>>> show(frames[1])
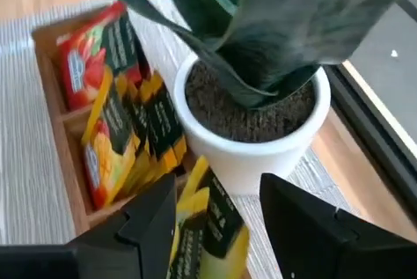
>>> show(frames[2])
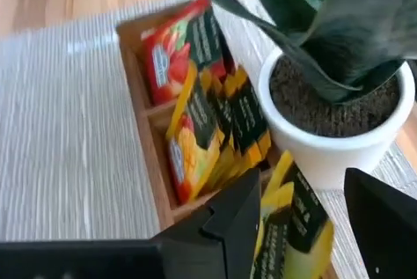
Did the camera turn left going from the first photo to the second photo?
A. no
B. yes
B
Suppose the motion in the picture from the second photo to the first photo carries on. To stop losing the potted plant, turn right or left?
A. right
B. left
B
